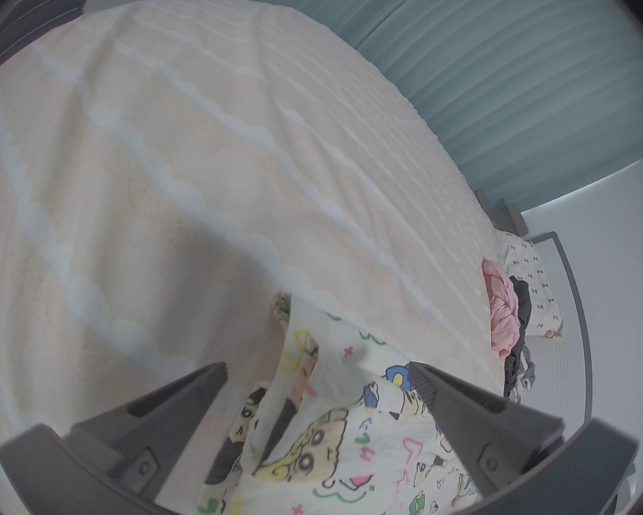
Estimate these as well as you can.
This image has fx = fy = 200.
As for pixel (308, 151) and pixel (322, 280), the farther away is pixel (308, 151).
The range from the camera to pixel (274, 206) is 5 inches.
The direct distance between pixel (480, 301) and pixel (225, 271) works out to 21 inches.
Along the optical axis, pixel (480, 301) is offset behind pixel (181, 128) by 11 inches.
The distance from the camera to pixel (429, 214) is 13 inches.
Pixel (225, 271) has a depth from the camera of 4 inches.
